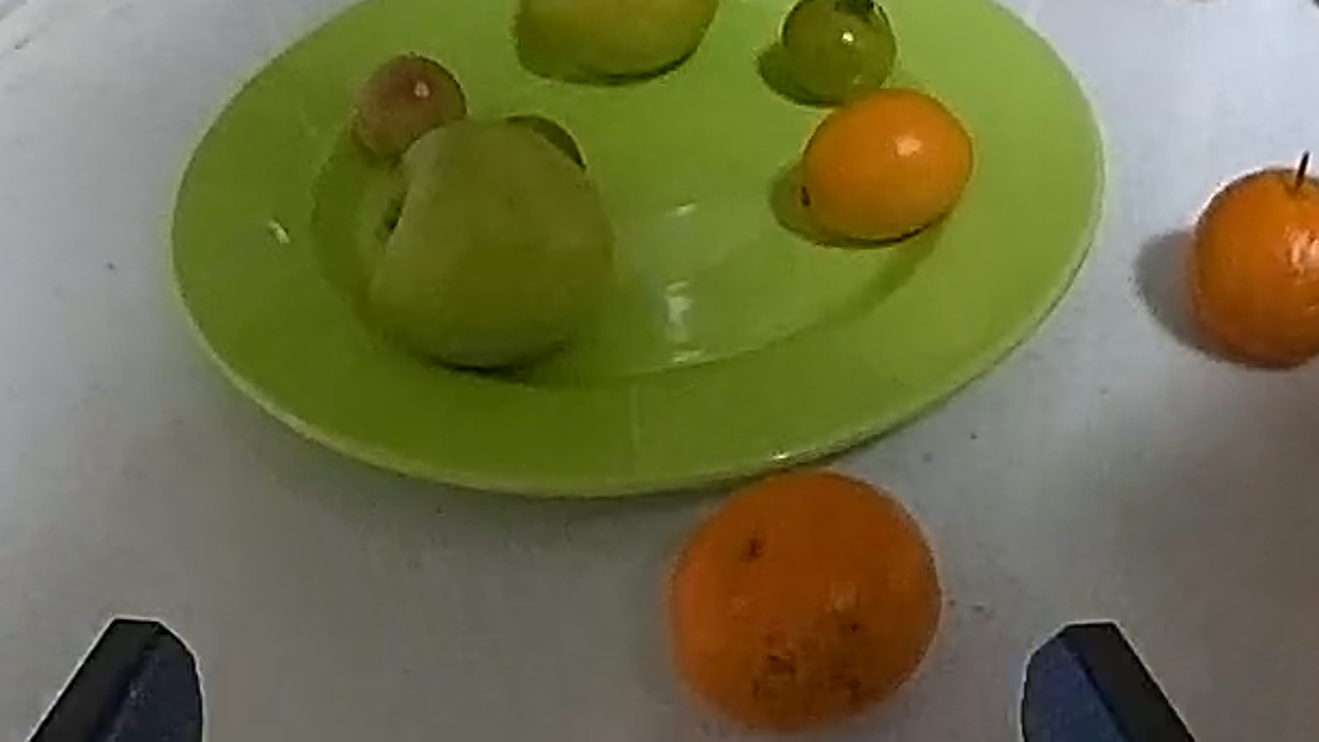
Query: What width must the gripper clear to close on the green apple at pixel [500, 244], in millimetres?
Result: 45
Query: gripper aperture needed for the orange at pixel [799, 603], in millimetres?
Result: 42
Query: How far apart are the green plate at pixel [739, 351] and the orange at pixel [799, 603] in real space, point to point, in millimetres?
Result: 88
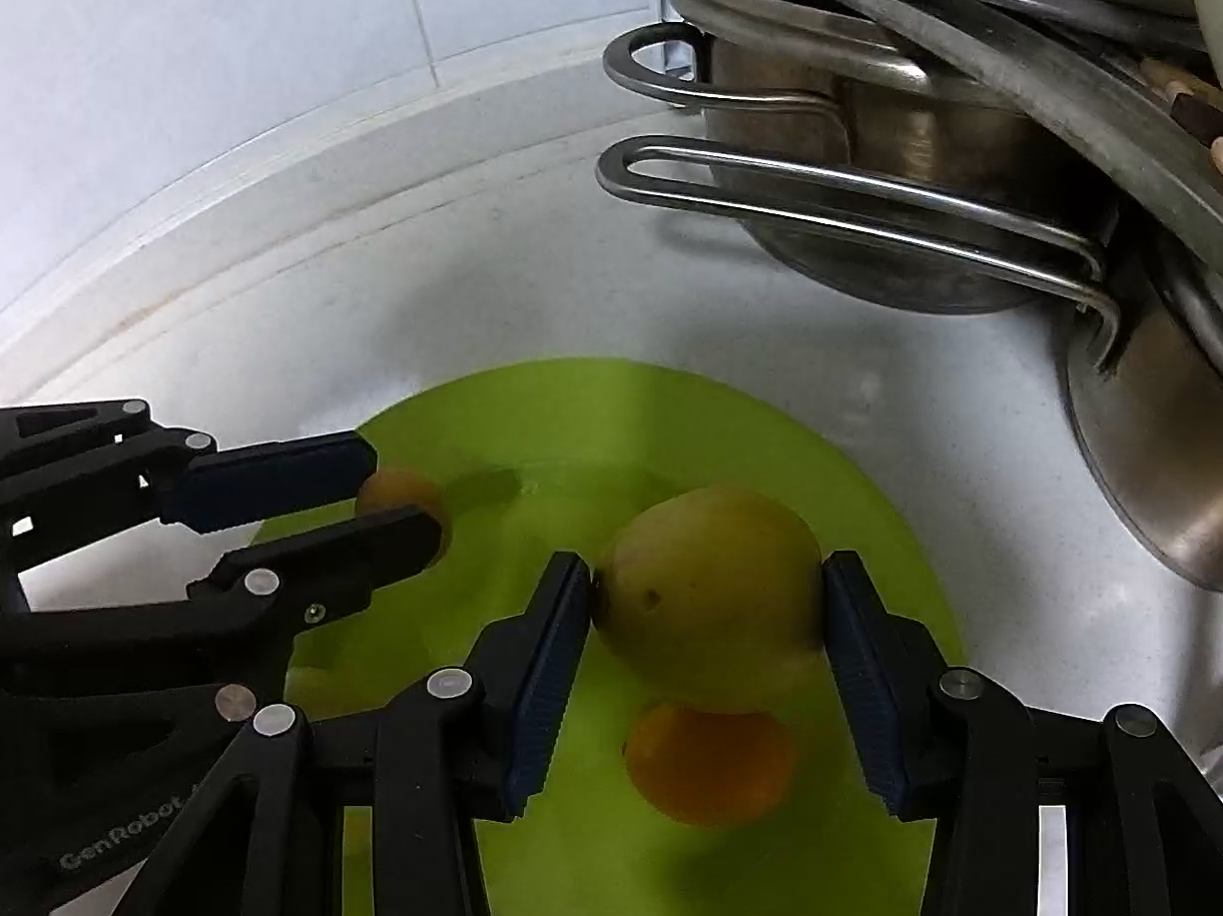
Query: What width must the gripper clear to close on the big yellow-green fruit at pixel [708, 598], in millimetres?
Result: 43
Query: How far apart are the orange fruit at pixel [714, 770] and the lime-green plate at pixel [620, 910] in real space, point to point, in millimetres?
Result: 54
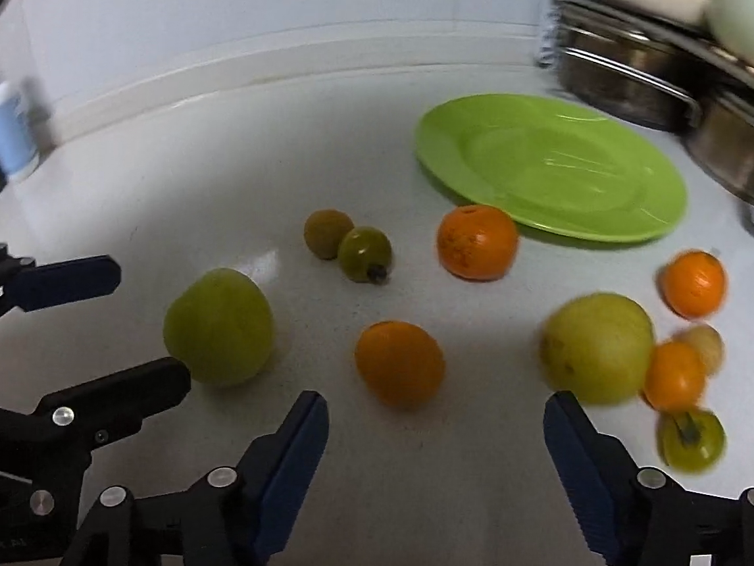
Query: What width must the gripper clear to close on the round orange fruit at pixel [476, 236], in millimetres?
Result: 41
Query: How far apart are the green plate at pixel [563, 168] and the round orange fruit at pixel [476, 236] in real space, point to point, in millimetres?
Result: 153
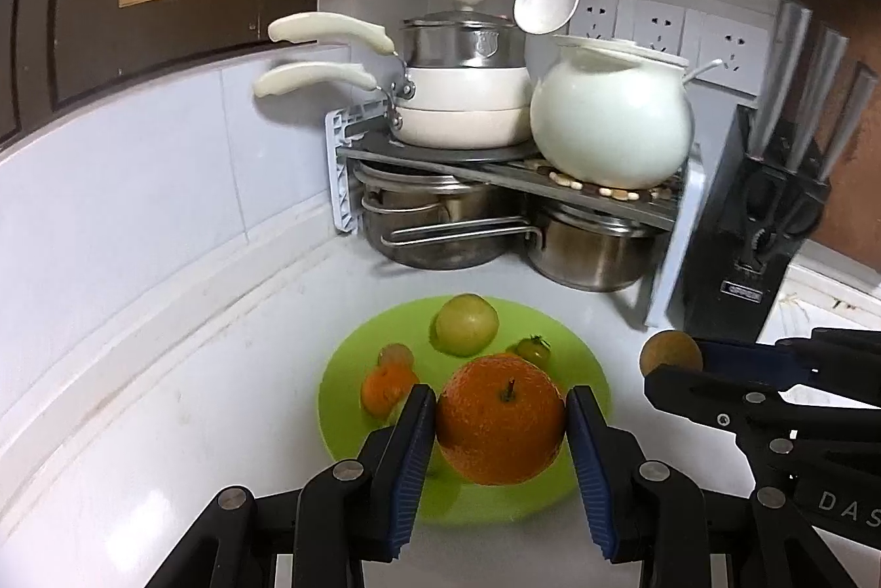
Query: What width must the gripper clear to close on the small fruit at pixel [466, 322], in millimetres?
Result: 48
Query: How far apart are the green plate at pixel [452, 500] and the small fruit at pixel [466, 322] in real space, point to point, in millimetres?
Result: 141
